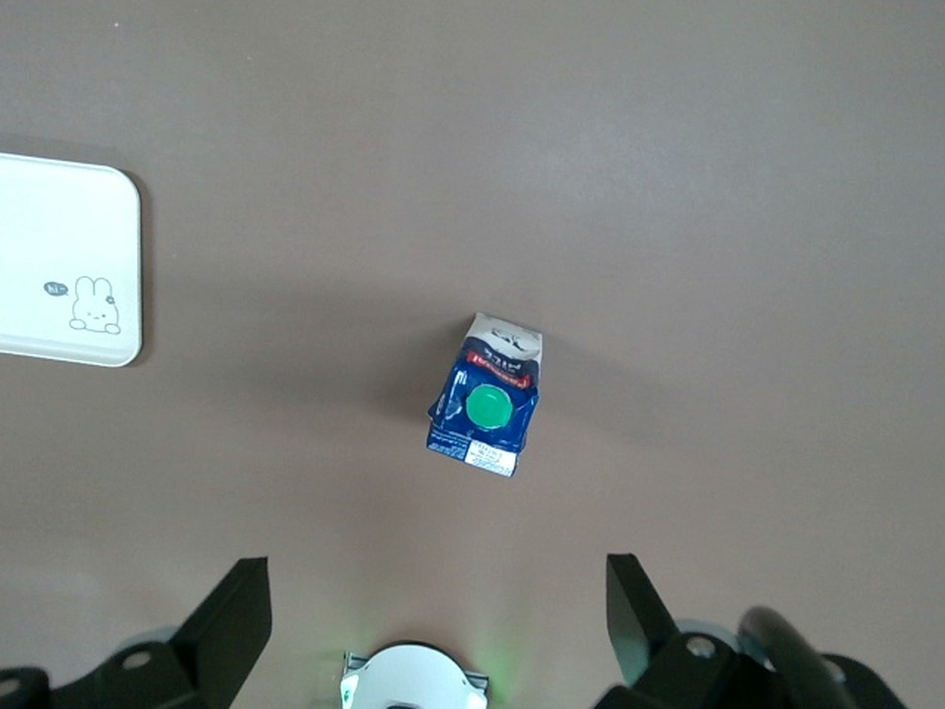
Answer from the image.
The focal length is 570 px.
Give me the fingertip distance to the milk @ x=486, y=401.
0.268 m
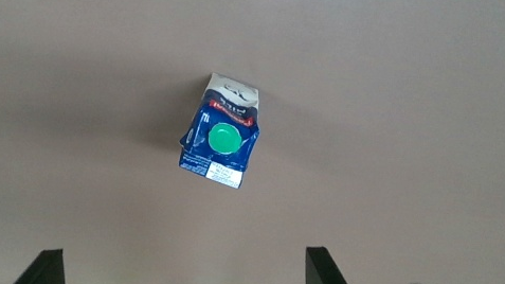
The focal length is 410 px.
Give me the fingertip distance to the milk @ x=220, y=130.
0.277 m
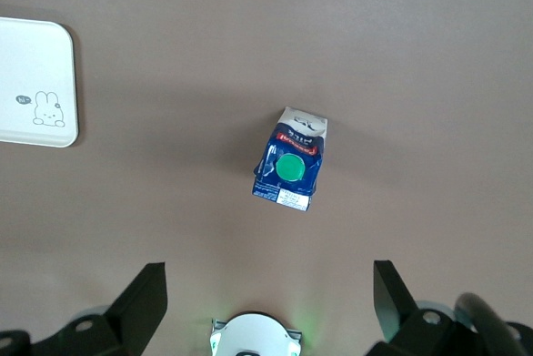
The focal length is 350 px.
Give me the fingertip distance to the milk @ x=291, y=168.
0.256 m
